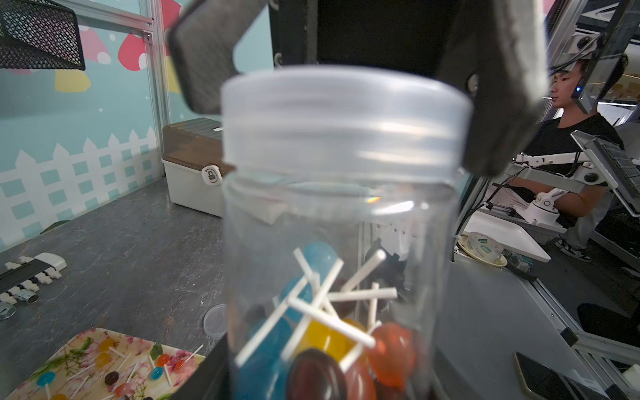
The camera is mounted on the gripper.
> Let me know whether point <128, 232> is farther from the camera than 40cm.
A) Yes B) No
A
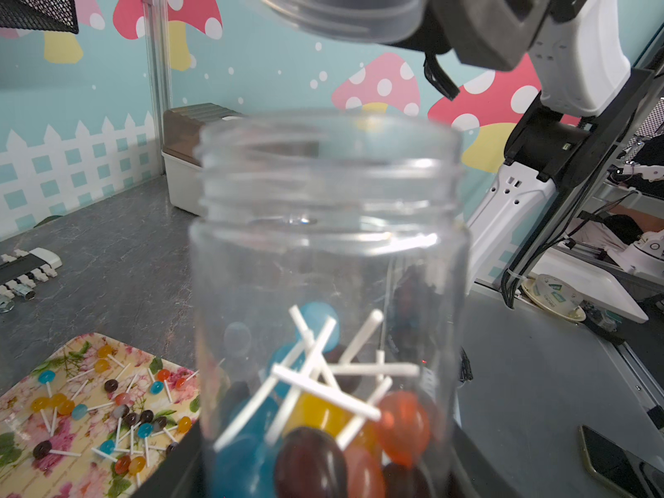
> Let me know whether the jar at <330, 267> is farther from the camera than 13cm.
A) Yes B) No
B
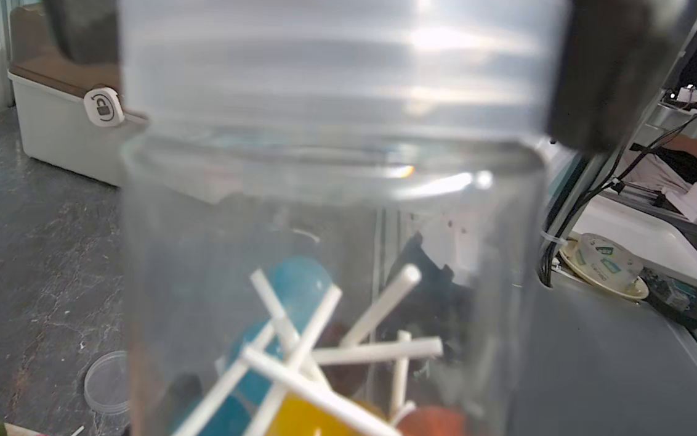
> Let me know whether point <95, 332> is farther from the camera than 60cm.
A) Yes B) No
B
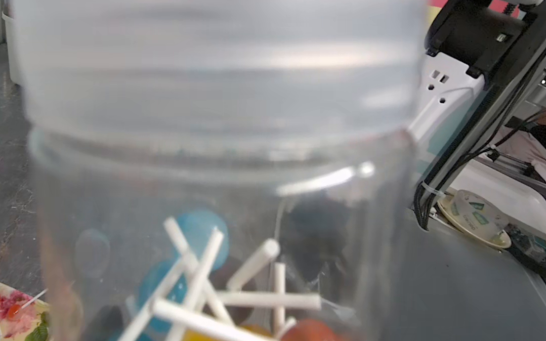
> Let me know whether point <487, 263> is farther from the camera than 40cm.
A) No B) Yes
B
